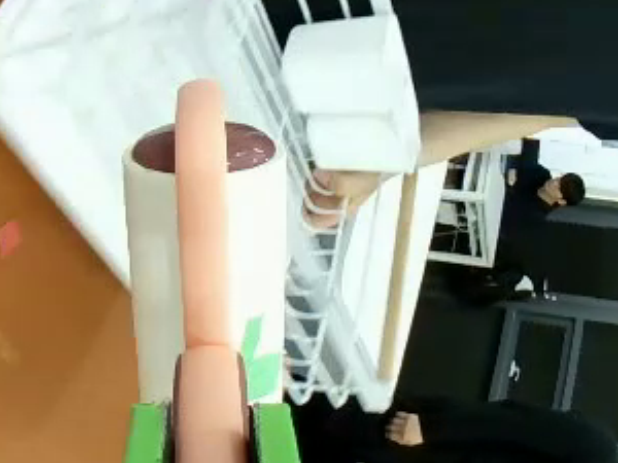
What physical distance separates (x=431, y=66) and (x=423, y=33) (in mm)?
37

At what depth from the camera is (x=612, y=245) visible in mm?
4853

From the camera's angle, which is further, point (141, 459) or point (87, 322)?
point (87, 322)

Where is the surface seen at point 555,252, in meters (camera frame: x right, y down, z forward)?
(1.698, 0.133, 4.963)

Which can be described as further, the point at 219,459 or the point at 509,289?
the point at 509,289

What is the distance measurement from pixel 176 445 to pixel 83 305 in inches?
20.08

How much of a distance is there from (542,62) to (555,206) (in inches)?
169.50

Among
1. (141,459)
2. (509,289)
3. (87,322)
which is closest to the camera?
(141,459)

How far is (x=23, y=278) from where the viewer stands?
54.1 cm

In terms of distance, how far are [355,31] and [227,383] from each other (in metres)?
0.501

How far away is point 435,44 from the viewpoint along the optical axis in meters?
0.637

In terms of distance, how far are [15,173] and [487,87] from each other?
41.5 cm

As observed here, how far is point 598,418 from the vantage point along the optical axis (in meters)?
4.442

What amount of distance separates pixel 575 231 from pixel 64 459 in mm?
4825

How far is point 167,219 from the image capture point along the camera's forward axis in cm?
16.3

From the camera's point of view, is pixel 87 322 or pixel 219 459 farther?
pixel 87 322

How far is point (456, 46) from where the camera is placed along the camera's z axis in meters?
0.633

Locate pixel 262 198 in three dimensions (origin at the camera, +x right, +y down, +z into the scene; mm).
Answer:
(-11, -8, 172)

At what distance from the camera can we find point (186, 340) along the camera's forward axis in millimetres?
157

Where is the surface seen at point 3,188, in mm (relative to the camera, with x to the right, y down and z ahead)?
(-221, -33, 512)

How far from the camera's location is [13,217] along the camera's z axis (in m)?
0.526

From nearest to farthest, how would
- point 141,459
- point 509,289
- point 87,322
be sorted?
point 141,459 → point 87,322 → point 509,289

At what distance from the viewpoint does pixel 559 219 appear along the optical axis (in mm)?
5040
